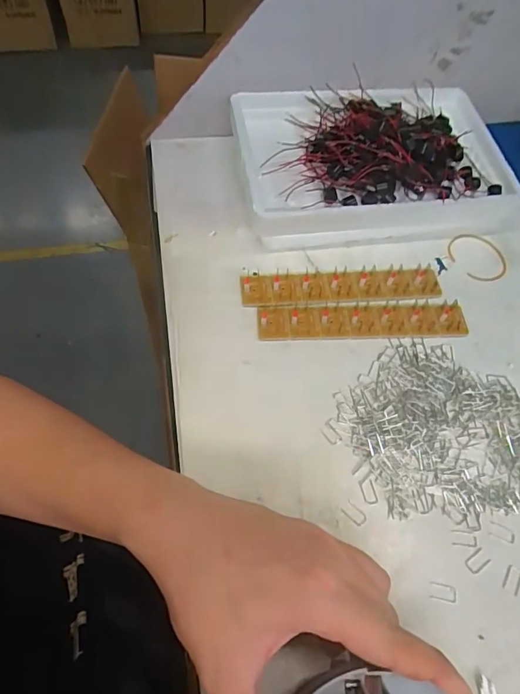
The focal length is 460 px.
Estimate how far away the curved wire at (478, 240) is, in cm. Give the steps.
Edges: (453, 237), (501, 278)
Physical size: about 5.7 cm
Size in the image = sqrt((501 - 453)^2 + (278 - 237)^2) = 63 px
Depth = focal length * physical size / size in the image = 460 * 5.7 / 63 = 41.6 cm
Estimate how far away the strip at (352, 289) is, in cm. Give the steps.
Edges: (240, 291), (438, 283)
Physical size: about 16.4 cm
Size in the image = sqrt((438 - 240)^2 + (291 - 283)^2) = 198 px
Depth = focal length * physical size / size in the image = 460 * 16.4 / 198 = 38.1 cm
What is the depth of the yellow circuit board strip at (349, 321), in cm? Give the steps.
Edges: (257, 324), (465, 320)
Physical size: about 16.5 cm
Size in the image = sqrt((465 - 257)^2 + (324 - 320)^2) = 208 px
Depth = focal length * physical size / size in the image = 460 * 16.5 / 208 = 36.5 cm
